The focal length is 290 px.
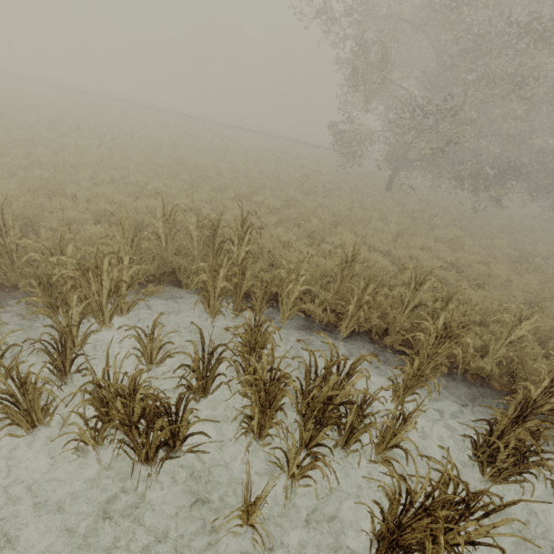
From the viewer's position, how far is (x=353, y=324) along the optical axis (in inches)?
237

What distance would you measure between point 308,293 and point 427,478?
4804mm

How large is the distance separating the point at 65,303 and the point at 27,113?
823 inches

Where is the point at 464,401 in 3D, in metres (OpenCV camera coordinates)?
(3.58, 2.38, 5.60)

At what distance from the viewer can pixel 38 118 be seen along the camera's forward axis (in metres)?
16.3

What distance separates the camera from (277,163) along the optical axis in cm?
1966

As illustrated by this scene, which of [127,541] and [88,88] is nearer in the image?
[127,541]

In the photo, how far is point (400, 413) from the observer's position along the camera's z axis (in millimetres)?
3896

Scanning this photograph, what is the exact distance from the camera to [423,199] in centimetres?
1813

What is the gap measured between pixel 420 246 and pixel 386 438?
9188 millimetres

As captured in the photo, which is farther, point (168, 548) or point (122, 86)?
point (122, 86)

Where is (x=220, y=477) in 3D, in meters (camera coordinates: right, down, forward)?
(-0.77, 2.73, 4.03)

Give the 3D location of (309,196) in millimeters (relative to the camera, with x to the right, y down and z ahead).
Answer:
(1635, -4001, 14427)

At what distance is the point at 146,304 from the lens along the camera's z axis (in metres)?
6.12

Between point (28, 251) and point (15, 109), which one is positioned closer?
point (28, 251)

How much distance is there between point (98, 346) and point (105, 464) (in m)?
1.99

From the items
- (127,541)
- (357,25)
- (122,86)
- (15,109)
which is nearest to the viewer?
(127,541)

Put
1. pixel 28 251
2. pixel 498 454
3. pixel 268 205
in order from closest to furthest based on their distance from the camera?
pixel 498 454 → pixel 28 251 → pixel 268 205

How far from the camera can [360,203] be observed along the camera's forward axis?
15.9m

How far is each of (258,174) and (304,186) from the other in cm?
317

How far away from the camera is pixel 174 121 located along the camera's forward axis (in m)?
28.5
